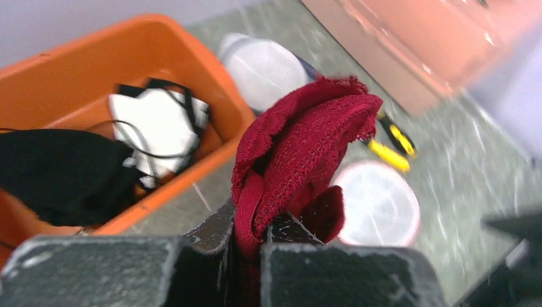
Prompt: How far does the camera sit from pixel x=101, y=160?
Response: 373 mm

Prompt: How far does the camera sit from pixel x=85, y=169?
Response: 359 mm

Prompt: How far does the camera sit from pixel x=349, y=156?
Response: 514 mm

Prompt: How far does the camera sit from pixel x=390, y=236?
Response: 466 mm

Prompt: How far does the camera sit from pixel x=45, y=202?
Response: 319 mm

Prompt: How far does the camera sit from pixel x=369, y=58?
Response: 555 mm

